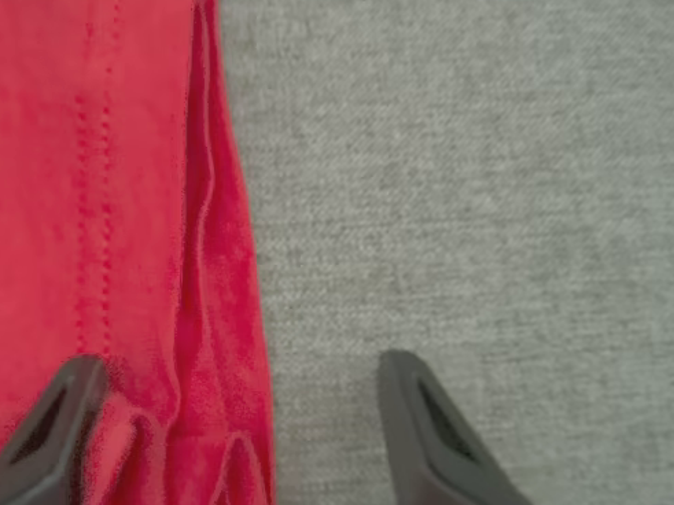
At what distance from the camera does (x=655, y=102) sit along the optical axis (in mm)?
134

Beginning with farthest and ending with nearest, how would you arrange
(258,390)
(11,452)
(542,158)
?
(542,158) → (258,390) → (11,452)

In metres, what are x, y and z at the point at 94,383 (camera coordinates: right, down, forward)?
(-0.034, 0.019, 0.091)

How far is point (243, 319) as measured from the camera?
0.346 feet

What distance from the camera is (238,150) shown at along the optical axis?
118 millimetres

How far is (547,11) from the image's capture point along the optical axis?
138mm

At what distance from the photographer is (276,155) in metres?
0.118

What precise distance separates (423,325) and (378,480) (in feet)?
0.084

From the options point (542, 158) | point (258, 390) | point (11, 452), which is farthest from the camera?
point (542, 158)

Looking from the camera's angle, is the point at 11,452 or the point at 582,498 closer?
the point at 11,452

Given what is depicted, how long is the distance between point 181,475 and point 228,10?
0.084 metres

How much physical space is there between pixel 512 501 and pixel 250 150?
0.229 ft

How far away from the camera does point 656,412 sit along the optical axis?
11.3 centimetres

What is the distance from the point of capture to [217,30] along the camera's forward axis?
4.79 inches

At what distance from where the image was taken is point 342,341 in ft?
0.357

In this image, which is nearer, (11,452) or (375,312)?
(11,452)

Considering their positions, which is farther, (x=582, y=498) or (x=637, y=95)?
(x=637, y=95)

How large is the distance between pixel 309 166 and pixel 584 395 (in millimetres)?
57

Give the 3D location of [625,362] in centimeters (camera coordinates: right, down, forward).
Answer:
(4.5, 1.8, 11.5)

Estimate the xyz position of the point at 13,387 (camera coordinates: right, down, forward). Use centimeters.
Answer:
(-4.8, 2.0, 9.4)

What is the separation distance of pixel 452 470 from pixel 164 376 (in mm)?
43

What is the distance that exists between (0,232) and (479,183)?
0.080m

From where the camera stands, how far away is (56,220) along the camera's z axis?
0.102 meters
